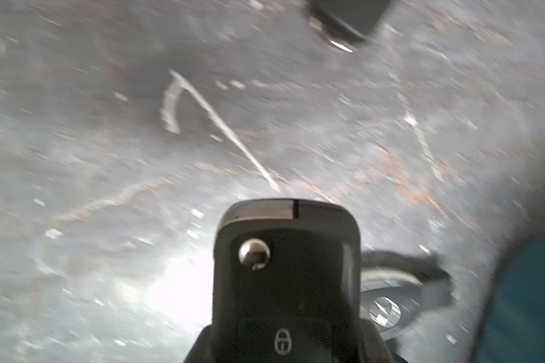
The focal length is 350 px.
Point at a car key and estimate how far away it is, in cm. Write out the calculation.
Position in the image: (285, 243)
Opposite edges: (213, 326), (356, 330)
Size in pixels = √((356 − 213)² + (330 − 326)²) = 143 px
Physical size ≈ 3.1 cm
Depth = focal length × physical size / size in pixels = 350 × 3.1 / 143 = 7.6 cm
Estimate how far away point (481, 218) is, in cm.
19.8
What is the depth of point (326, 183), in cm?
17.7
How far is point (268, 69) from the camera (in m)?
0.163
